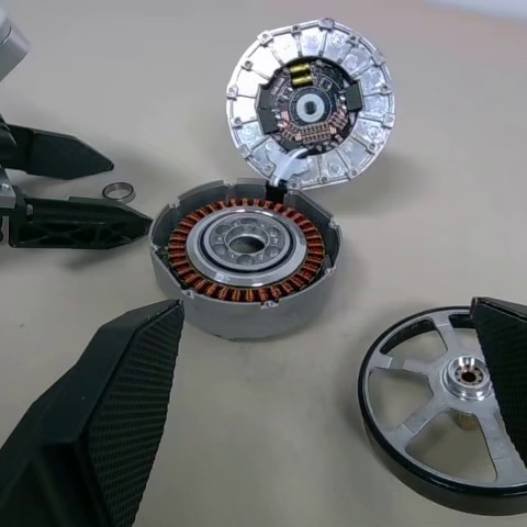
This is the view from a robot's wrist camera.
Operator: Would the lid located at <310, 104> make it through a 7 centimetres-wide passage?
1. No
2. Yes
Robot: 1. No
